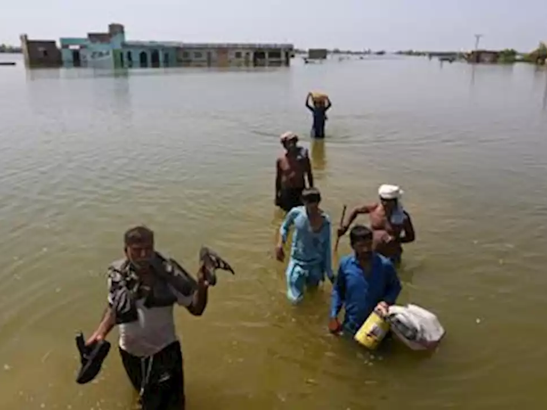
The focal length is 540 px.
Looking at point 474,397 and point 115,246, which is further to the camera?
point 115,246

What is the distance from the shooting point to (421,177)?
12827 millimetres

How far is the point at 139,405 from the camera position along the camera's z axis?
179 inches

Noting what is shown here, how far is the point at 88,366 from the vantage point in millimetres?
3402

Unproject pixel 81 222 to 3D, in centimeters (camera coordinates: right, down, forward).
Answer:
(-326, 31, 926)

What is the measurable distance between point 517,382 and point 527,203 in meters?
6.45

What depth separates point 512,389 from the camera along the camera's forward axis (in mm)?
4753

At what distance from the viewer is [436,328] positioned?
490 centimetres

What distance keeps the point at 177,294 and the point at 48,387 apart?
7.09ft

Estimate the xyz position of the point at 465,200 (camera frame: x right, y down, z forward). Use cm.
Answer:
(381, -8, 1071)

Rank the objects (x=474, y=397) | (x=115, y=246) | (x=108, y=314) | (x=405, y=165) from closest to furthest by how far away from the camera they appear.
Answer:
(x=108, y=314) → (x=474, y=397) → (x=115, y=246) → (x=405, y=165)

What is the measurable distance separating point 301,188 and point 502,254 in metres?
3.08

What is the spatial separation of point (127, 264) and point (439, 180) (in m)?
10.2

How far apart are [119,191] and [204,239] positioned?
3.65m

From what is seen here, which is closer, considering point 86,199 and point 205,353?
point 205,353

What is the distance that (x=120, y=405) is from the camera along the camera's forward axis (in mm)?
4578

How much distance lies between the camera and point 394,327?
4.75 metres

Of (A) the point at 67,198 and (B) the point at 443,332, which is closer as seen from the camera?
(B) the point at 443,332

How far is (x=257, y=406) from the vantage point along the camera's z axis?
4580 mm

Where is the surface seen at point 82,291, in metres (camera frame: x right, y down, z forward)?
(-2.36, 1.06, 6.71)

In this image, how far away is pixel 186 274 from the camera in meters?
3.58

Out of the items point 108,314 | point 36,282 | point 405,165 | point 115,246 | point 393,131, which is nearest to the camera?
point 108,314

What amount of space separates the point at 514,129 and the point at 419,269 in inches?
611
